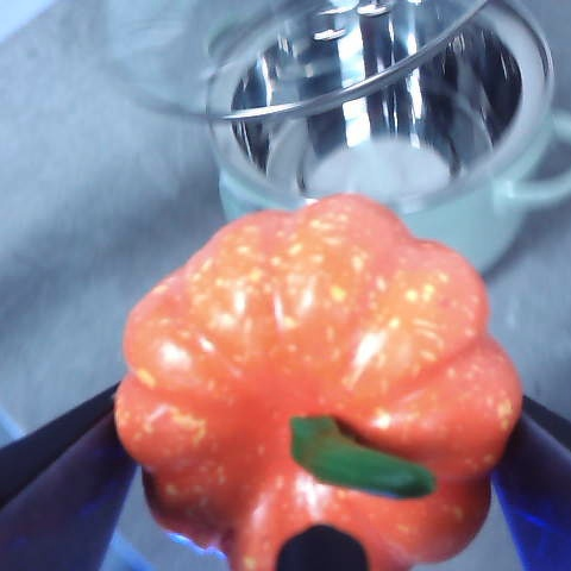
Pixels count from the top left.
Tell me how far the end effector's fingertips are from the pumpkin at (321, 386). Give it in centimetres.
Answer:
5.1
